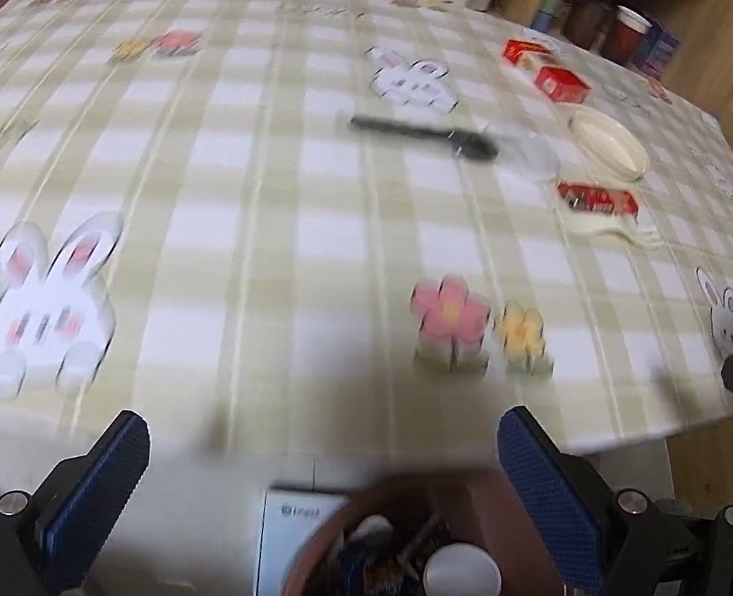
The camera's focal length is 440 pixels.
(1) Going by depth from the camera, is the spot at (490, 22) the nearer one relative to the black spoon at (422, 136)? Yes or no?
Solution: No.
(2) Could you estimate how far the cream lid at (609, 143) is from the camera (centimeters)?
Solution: 36.8 centimeters.
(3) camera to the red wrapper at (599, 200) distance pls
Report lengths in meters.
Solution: 0.291 meters.
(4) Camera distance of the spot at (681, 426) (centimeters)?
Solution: 21.3 centimeters.
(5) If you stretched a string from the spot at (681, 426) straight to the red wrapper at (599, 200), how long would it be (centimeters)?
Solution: 17.3 centimeters.
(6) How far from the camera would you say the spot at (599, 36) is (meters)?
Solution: 0.618 meters.
